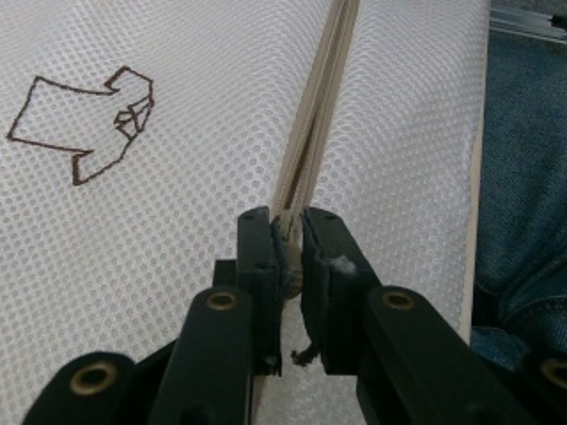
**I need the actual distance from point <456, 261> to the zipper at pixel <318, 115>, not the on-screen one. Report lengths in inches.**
Around 3.0 in, point to point.

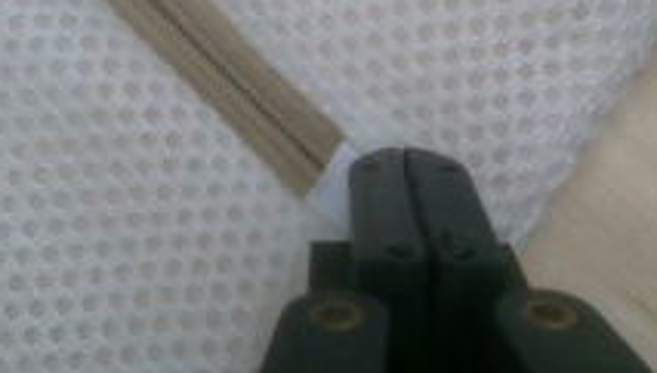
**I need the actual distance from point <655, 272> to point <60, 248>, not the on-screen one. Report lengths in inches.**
Around 3.6 in, point to point.

